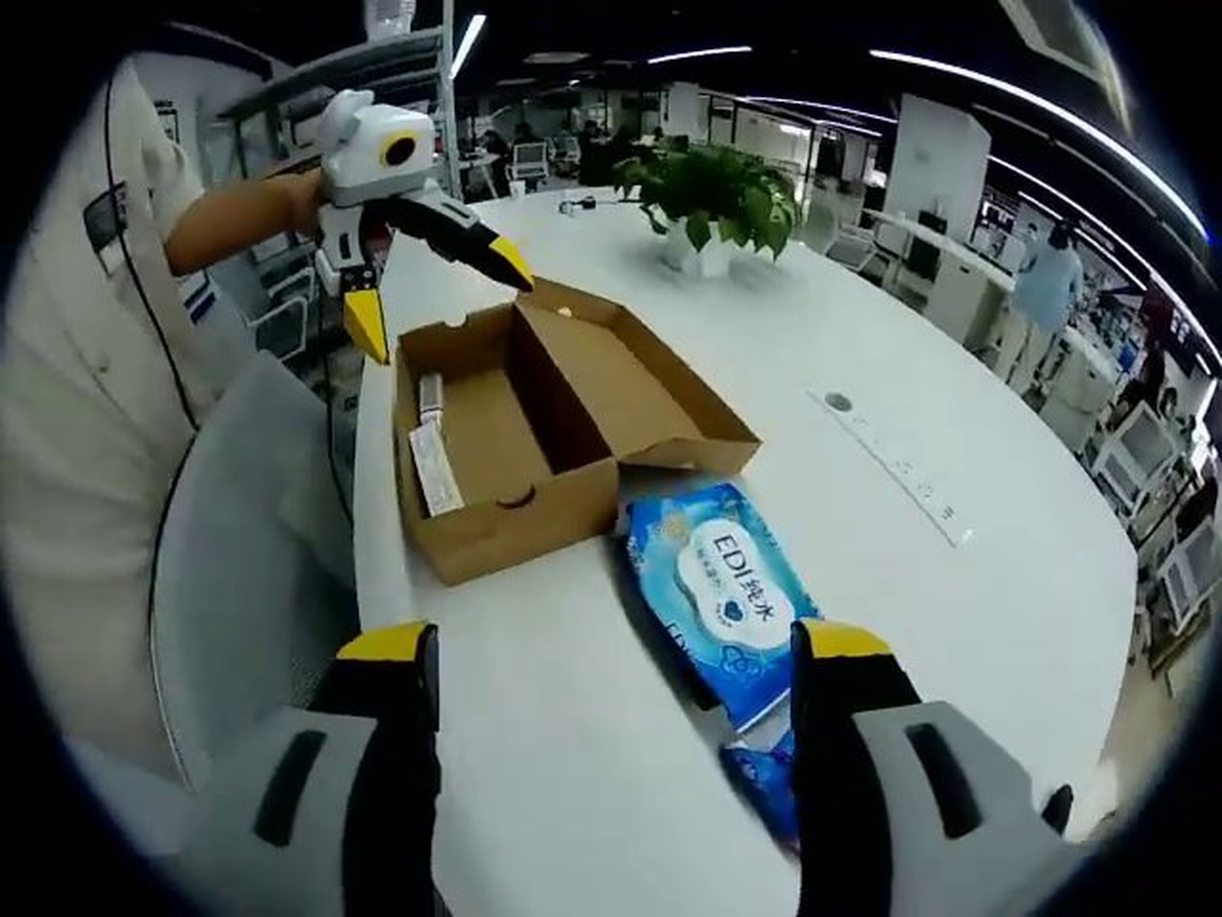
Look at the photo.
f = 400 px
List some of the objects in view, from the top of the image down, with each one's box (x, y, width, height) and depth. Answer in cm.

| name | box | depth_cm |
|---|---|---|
| gray office chair | [552, 134, 28, 42] | 483.5 |
| green potted plant | [615, 138, 183, 139] | 60.4 |
| gray office chair | [510, 141, 38, 42] | 421.6 |
| gray office chair | [825, 224, 61, 49] | 222.5 |
| brown cardboard box | [393, 279, 367, 306] | 37.4 |
| white power strip | [808, 390, 164, 156] | 35.7 |
| blue wet wipes pack | [628, 483, 193, 249] | 27.8 |

